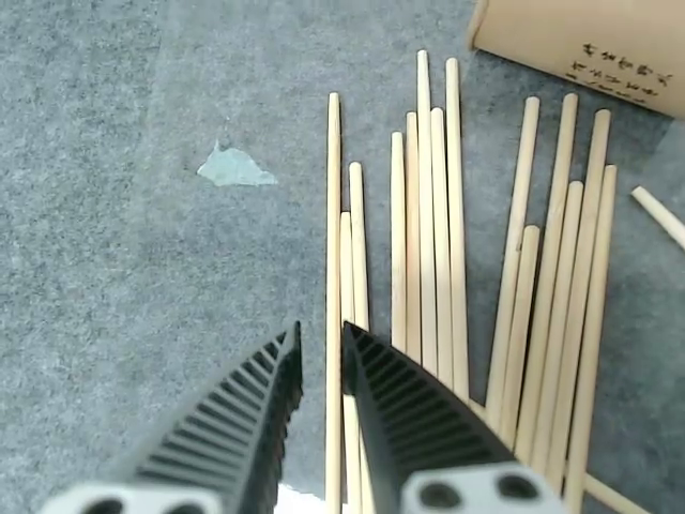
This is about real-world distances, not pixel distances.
How long would a straight line from the spot at pixel (112, 301) to the spot at pixel (669, 486) be?
231 mm
How far into the scene is the spot at pixel (293, 351), counting from the camera?
118 mm
In the actual world, the spot at pixel (318, 54) is how far from the spot at pixel (674, 270)?
177 mm
What distance separates the spot at pixel (674, 270) from the camera?
183 mm
In this picture, how far from the camera is the spot at pixel (112, 301)?
219 mm
How far off is the spot at pixel (316, 224) from whoever took this picture?
211 mm
Please estimate how far the spot at pixel (293, 351) lies from the spot at pixel (316, 224).
100 mm
From the camera's point of view, is the spot at pixel (318, 54) or the spot at pixel (669, 486) farther away?
The spot at pixel (318, 54)
